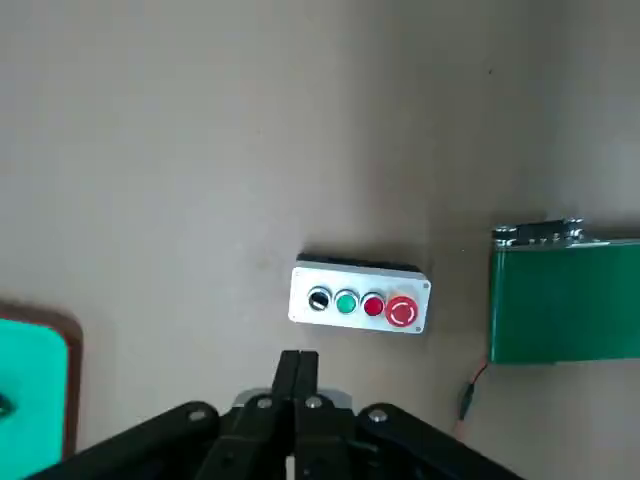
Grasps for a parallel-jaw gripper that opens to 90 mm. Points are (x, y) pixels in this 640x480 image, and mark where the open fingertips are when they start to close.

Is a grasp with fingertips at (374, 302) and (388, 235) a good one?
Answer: No

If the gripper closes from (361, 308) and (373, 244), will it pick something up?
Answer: No

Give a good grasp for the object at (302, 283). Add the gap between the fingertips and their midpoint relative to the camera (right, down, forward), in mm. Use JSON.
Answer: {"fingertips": [[364, 330], [369, 265]], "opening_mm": 87, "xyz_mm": [56, 67, 485]}

